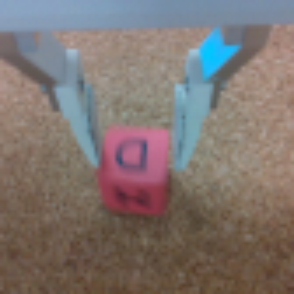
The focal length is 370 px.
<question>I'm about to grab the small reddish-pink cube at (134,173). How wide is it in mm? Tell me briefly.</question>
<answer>Width-wise, the small reddish-pink cube at (134,173) comes in at 33 mm.</answer>
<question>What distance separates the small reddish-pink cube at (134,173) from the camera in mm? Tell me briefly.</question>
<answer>The small reddish-pink cube at (134,173) has a depth from the camera of 179 mm.</answer>
